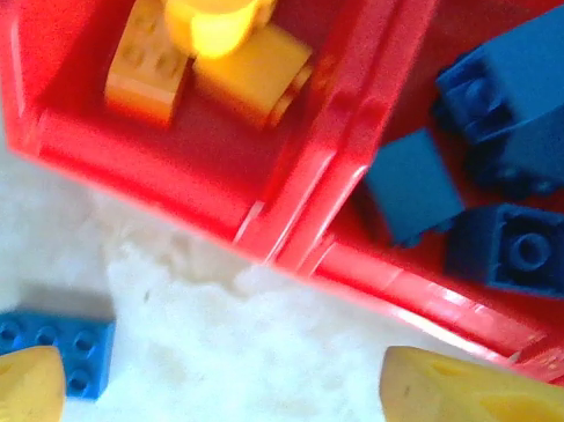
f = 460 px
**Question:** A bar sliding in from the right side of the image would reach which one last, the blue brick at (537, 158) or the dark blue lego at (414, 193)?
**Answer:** The dark blue lego.

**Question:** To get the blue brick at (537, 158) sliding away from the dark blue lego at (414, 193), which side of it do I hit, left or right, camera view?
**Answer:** Left.

